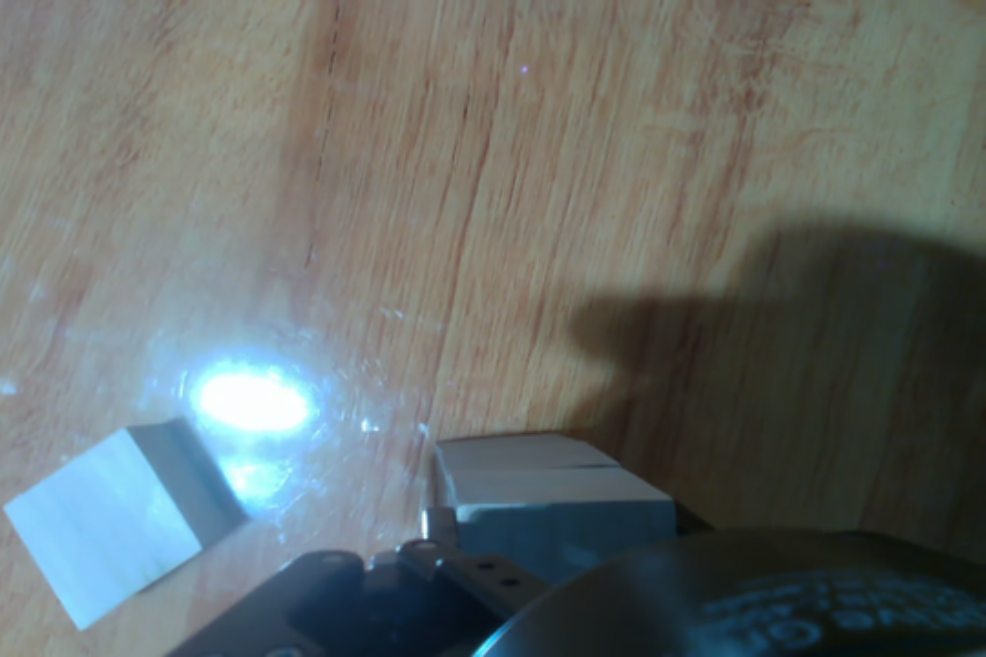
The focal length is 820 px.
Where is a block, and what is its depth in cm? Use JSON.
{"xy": [136, 508], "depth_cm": 28.2}
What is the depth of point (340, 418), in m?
0.334
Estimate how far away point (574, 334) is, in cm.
33.8
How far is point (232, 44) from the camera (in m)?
0.341
